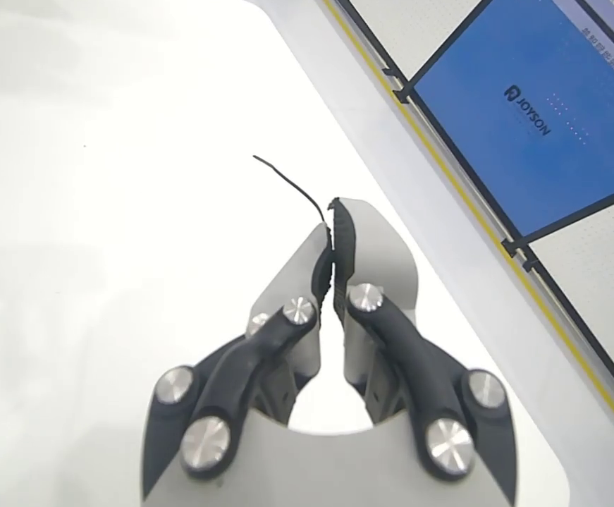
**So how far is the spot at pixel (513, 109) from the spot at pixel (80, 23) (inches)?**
About 88.2 in.

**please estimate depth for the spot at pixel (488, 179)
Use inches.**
About 81.0 in.

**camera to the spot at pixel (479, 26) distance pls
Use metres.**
About 1.799 m.

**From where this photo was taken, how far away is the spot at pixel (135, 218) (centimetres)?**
About 30.4 cm.

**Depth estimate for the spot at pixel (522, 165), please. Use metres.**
About 1.880 m.

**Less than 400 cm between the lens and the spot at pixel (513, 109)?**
Yep.

